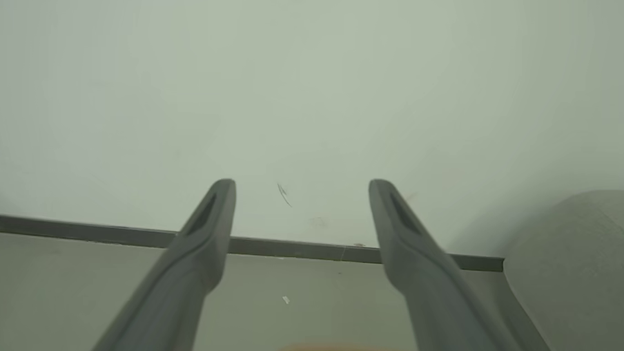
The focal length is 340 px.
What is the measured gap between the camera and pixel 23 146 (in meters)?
0.552

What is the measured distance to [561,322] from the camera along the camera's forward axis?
20.69 inches

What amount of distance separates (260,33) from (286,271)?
0.476 meters

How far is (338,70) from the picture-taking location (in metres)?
0.514

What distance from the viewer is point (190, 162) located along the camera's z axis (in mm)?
594

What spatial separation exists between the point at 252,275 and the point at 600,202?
25.00 inches

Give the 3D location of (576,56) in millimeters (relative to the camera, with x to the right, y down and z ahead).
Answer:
(428, -192, 521)

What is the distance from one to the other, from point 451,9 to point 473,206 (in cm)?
41.5

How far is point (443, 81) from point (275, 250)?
18.60 inches

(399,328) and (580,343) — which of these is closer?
(580,343)

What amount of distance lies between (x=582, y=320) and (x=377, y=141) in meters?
0.417

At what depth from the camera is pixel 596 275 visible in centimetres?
48.5

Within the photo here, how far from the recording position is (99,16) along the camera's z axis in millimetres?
446

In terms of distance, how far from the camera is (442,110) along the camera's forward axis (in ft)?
1.863

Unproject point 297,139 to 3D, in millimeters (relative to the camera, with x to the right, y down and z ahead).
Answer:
(-23, -63, 582)

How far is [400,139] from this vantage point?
59.7 cm

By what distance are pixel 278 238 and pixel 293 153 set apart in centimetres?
21.8

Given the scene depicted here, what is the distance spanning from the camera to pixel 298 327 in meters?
0.622

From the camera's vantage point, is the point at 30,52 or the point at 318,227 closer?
the point at 30,52

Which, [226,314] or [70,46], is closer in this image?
[70,46]

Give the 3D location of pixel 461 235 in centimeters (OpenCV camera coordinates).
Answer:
(34.2, 13.8, 76.6)
